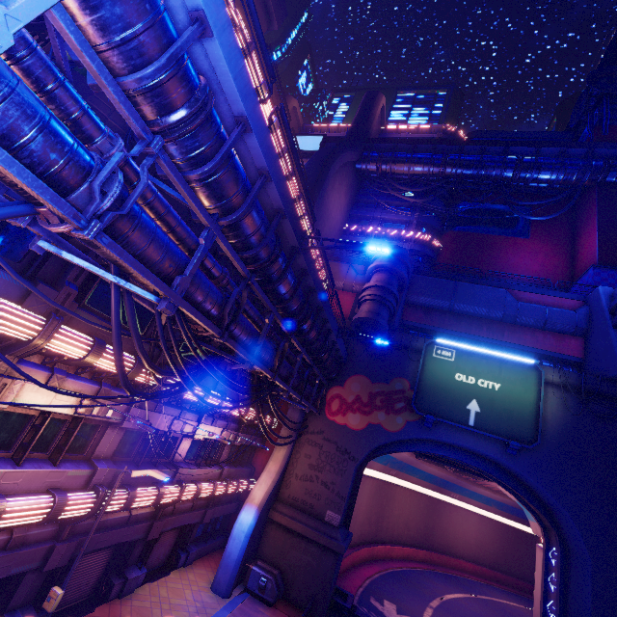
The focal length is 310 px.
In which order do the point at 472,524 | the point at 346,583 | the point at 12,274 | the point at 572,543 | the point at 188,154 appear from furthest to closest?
the point at 472,524
the point at 346,583
the point at 572,543
the point at 188,154
the point at 12,274

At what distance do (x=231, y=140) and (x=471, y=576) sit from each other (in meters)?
58.4

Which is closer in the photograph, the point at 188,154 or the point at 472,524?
the point at 188,154

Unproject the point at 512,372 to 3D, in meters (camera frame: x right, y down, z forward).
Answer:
(13.99, 4.40, 21.17)

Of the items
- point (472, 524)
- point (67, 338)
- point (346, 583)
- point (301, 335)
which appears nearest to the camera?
point (67, 338)

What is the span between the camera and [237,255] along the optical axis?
9.46 meters

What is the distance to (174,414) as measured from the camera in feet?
49.1

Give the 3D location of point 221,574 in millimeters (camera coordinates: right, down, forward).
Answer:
(-4786, 14569, 16922)

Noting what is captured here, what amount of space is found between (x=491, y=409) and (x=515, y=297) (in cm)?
1092

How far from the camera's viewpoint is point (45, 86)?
5211 millimetres

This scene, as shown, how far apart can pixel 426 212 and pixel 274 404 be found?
119 feet

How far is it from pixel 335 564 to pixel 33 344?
20.2m

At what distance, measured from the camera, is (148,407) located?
1339 cm

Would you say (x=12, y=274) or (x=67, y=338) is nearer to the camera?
(x=12, y=274)

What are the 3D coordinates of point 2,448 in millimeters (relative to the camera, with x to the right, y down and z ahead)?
(-8976, 4114, 9047)

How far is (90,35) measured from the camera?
491 cm

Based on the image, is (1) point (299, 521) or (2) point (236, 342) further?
(1) point (299, 521)

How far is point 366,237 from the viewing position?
1666 inches

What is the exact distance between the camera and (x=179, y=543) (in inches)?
704

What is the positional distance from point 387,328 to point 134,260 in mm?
18020

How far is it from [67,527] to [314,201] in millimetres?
28464

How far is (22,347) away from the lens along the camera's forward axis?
8.08 m

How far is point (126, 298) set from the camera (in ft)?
25.1
